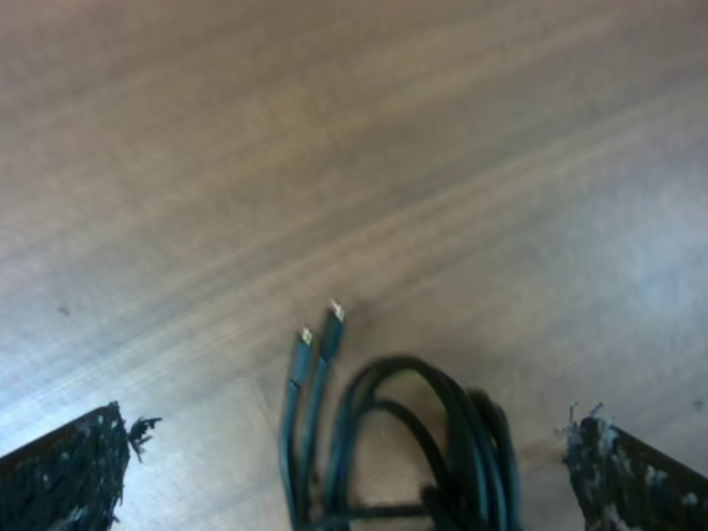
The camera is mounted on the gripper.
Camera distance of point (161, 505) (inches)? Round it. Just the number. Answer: 9
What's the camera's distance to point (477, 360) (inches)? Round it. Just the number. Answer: 10
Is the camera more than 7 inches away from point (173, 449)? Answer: Yep
